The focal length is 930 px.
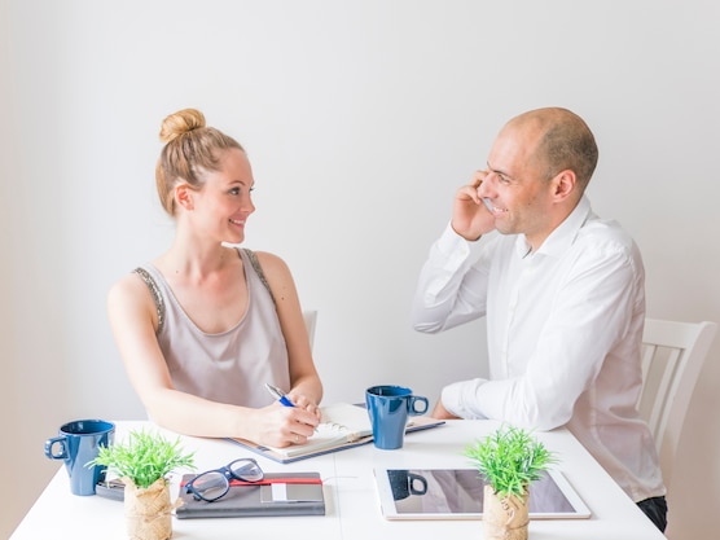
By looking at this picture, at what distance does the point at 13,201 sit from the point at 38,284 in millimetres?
217

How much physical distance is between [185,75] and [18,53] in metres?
0.41

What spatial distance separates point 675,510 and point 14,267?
1881 mm

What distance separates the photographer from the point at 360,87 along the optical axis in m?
2.39

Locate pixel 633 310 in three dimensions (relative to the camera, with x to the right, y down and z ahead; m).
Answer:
(0.59, 0.09, 1.99)

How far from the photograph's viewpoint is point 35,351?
2.40m

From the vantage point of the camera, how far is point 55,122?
233cm

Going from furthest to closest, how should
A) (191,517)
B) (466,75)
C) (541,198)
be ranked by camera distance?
(466,75) → (541,198) → (191,517)

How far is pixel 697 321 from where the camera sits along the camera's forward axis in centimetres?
252

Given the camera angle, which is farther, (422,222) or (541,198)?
(422,222)

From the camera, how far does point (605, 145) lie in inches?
96.7

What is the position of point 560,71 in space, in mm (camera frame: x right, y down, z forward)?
(523, -518, 2424)

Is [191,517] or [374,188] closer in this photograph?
[191,517]

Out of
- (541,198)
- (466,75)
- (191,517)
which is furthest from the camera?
(466,75)

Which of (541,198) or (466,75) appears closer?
(541,198)

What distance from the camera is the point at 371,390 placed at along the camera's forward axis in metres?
1.56

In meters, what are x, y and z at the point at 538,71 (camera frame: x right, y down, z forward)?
(0.46, -0.52, 2.42)

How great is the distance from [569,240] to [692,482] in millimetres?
946

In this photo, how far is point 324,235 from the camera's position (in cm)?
244

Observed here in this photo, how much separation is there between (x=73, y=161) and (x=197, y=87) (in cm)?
36

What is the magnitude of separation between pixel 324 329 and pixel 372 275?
0.19 metres

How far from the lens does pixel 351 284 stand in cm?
246

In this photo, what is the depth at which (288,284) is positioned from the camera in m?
2.08
